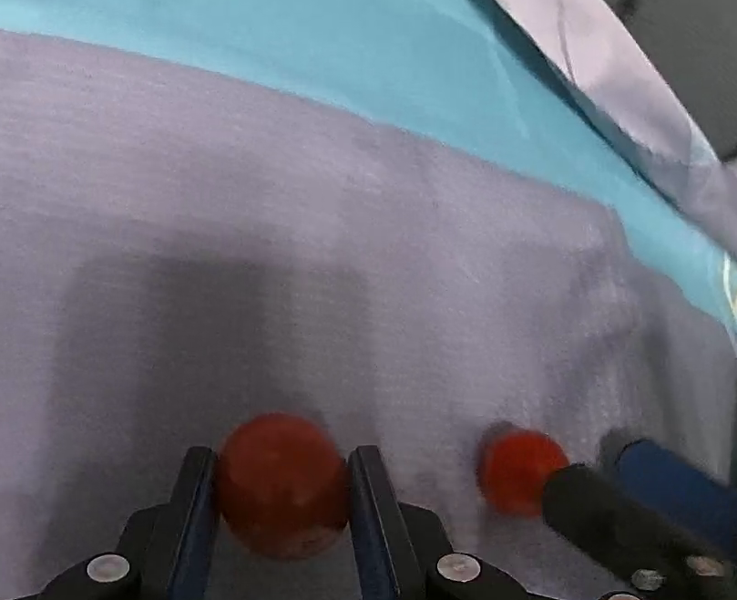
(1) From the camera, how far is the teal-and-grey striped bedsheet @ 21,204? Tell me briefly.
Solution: Its depth is about 5 in.
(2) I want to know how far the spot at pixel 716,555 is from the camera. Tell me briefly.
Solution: That's 4 in.
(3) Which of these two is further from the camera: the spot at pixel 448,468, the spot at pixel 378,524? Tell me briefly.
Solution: Farther: the spot at pixel 448,468
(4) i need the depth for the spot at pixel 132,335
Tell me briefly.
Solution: Approximately 5 in.
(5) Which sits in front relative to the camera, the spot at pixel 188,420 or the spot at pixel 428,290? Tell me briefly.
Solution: the spot at pixel 188,420
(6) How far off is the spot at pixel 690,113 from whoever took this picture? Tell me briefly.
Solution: 18 in from the camera.
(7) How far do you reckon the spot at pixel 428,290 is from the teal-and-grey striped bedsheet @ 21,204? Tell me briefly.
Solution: Just about 5 in.
